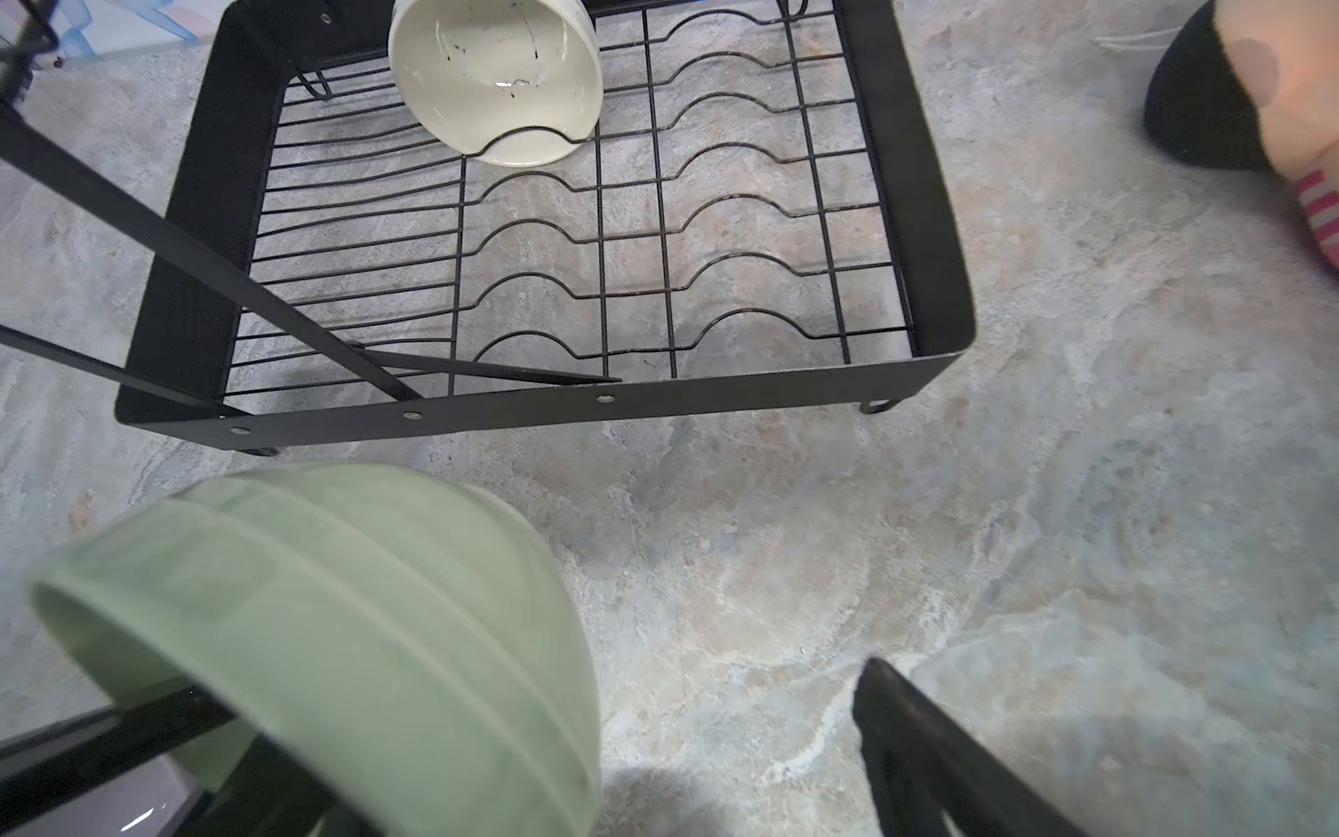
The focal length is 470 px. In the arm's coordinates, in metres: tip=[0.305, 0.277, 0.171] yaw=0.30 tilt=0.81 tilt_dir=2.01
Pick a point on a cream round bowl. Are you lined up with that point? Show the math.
Cream round bowl: at (501, 72)
Where the gripper would land, going straight down: (686, 630)
Gap right in the picture ≈ -0.102 m
Gap up in the picture ≈ 0.302 m
Picture right, in the arm's axes = (cos(yaw), sin(yaw)) = (cos(0.30), sin(0.30)) = (0.955, 0.296)
Picture up, in the arm's axes = (-sin(yaw), cos(yaw)) = (-0.296, 0.955)
Move = gap right * picture right + gap up * picture up = -0.102 * (0.955, 0.296) + 0.302 * (-0.296, 0.955) = (-0.187, 0.258) m
New position = tip + move = (0.305, 0.277) + (-0.187, 0.258) = (0.118, 0.535) m
Distance to move = sqrt((-0.187)^2 + 0.258^2) = 0.319 m
Lined up (within 0.02 m)? 0.319 >= 0.02, so no
